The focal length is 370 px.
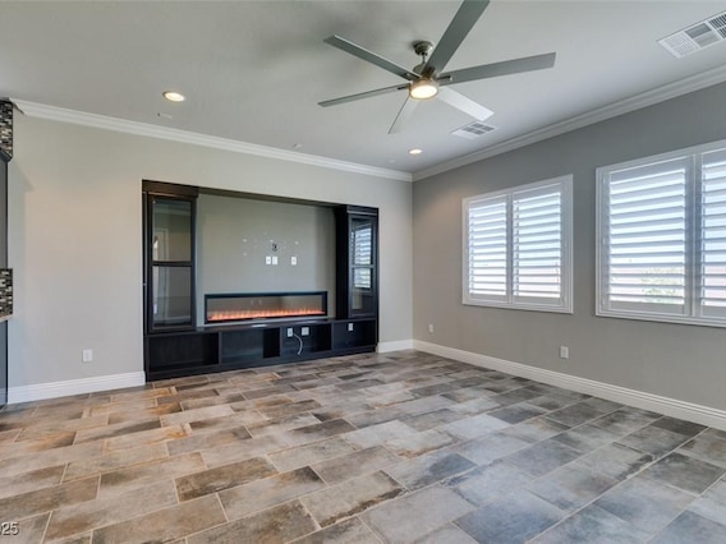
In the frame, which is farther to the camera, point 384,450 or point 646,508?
point 384,450

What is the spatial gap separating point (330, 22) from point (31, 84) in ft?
9.55

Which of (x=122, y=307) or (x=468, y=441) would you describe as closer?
(x=468, y=441)

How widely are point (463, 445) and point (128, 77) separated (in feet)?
13.7

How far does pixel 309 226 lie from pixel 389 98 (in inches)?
112

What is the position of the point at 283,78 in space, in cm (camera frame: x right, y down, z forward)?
(-71, -171, 327)

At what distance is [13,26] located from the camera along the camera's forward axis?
2.53 m

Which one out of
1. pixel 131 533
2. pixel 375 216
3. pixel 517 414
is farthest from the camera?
pixel 375 216

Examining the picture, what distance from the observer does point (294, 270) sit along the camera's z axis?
5884mm

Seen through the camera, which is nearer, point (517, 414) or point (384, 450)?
point (384, 450)

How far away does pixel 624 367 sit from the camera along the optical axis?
3.85 meters

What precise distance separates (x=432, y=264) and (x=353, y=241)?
4.48ft

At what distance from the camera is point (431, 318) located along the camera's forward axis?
6.17 m

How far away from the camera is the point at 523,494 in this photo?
224cm

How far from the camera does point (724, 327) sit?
3211 millimetres

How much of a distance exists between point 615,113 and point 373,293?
12.7ft

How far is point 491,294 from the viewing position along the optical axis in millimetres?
5200

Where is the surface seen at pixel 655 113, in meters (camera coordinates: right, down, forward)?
(2.81, -1.53, 3.63)

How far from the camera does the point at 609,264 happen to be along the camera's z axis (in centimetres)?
397

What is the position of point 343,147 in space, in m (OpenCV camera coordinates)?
(-0.28, -1.72, 5.10)

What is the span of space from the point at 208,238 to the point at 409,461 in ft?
13.2

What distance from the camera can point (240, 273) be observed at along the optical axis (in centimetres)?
541

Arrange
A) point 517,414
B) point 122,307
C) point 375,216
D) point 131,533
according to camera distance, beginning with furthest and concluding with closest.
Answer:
point 375,216, point 122,307, point 517,414, point 131,533
